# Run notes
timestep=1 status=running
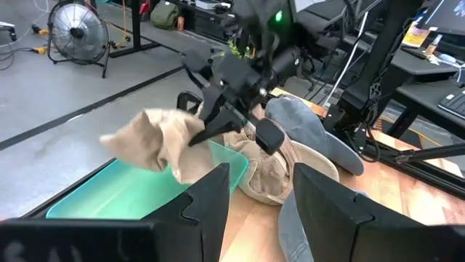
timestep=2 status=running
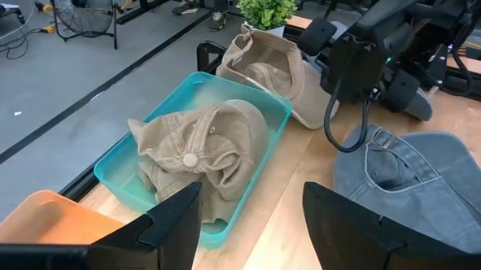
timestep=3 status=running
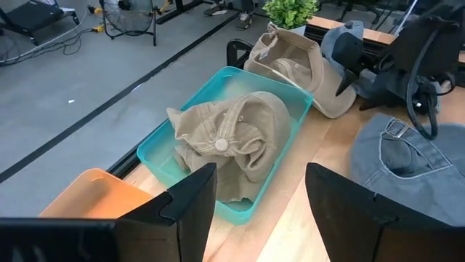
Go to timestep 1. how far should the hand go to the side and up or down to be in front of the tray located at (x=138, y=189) It needs 18.2 cm left and 18.0 cm down.
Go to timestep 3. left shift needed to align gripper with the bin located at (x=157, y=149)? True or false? true
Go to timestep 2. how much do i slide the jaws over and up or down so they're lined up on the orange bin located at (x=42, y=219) Roughly 22.9 cm left and 13.3 cm down.
